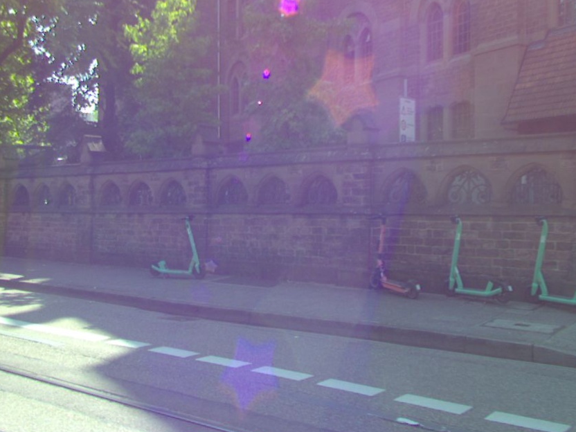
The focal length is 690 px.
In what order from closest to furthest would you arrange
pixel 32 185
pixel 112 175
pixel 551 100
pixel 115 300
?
pixel 115 300, pixel 112 175, pixel 32 185, pixel 551 100

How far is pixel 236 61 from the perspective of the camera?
119 ft

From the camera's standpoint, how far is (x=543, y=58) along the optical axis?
1977cm

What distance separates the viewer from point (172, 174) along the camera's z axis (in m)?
13.8

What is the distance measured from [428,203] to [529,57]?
37.1 ft

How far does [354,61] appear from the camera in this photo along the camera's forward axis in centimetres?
3054

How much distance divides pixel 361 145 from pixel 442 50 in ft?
44.5

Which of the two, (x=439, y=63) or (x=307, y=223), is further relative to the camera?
(x=439, y=63)

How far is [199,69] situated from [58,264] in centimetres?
567

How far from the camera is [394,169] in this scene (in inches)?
437

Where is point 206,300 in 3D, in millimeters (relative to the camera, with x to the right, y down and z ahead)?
(-1269, 1250, 10538)

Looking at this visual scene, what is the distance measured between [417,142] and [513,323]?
5.15 metres

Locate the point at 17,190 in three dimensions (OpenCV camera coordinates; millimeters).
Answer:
(-6977, -656, 17206)

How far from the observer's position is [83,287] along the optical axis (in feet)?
39.2

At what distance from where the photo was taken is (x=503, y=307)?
9.49 m

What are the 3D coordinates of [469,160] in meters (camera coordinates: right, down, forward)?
(2.61, -0.79, 10.43)

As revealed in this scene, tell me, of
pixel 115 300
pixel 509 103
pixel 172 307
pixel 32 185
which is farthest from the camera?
pixel 509 103

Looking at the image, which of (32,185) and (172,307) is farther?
(32,185)

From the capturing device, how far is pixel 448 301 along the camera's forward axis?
9.98 m

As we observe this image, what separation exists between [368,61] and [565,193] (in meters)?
18.5

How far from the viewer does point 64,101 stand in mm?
29077

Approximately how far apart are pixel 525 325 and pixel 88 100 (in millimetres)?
25894

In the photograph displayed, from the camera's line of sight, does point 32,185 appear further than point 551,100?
No
